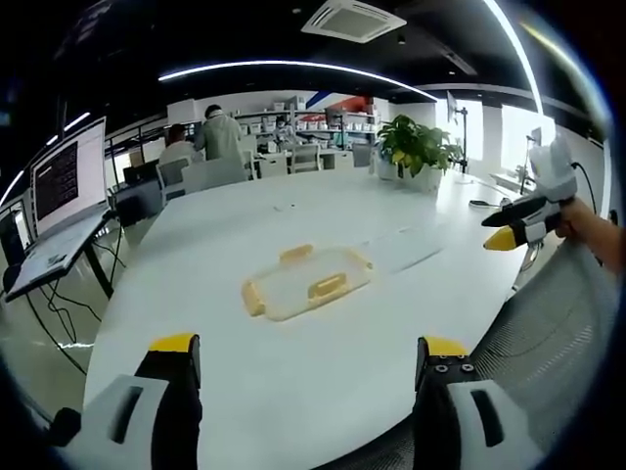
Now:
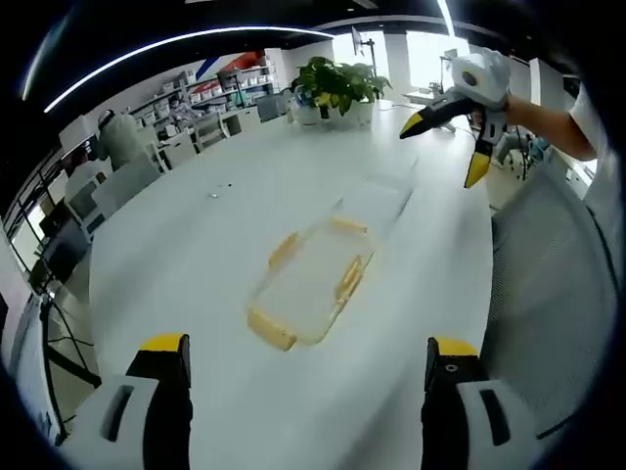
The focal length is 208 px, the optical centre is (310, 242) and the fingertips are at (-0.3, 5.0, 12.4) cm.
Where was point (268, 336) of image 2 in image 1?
[248, 303]
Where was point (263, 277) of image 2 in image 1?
[272, 268]
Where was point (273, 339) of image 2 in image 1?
[249, 306]
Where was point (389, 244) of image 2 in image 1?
[384, 282]
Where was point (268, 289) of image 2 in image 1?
[271, 276]
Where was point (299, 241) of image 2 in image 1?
[313, 254]
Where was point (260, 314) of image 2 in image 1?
[253, 288]
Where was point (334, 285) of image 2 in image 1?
[309, 285]
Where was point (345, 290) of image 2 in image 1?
[321, 295]
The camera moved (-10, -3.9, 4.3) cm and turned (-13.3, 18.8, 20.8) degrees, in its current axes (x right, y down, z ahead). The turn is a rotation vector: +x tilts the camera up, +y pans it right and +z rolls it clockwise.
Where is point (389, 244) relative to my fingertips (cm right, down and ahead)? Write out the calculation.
Match in image 1: (384, 282)
Lens distortion: small
Without the rotation = (384, 282) rotated by (13.3, -18.8, -20.8) degrees = (314, 218)
Disparity in x = 314 - 389 = -75 px
Pixels from centre = 314 - 310 = 4 px
Depth = (focal length * move right - pixels from centre * move ahead) / disparity = (208 * (-10) - 4 * 4.3) / (-75) = (-2080 - 17.2) / (-75) = -2097.2 / (-75) = 28.0 cm
Right of the camera: about 11.3 cm
Down from the camera: about 0.3 cm
From the fingertips = (right, down, depth) - fingertips = (11.3, 0.3, 28.0) - (-0.3, 5.0, 12.4) = (11.6, -4.7, 15.6) cm
Would closing now pinch that exact spot? no
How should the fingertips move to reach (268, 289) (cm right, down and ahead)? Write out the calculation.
Match in image 1: (271, 276)
Lens distortion: small
Without the rotation = (271, 276) rotated by (13.3, -18.8, -20.8) degrees = (204, 255)
Disparity in x = 204 - 268 = -64 px
Pixels from centre = 204 - 310 = -106 px
Depth = (focal length * move right - pixels from centre * move ahead) / disparity = (208 * (-10) - (-106) * 4.3) / (-64) = (-2080 - (-455.8)) / (-64) = -1624.2 / (-64) = 25.4 cm
Right of the camera: about -5.3 cm
Down from the camera: about 5.9 cm
From the fingertips = (right, down, depth) - fingertips = (-5.3, 5.9, 25.4) - (-0.3, 5.0, 12.4) = (-5.0, 0.9, 13.0) cm
Would closing now pinch that exact spot? no
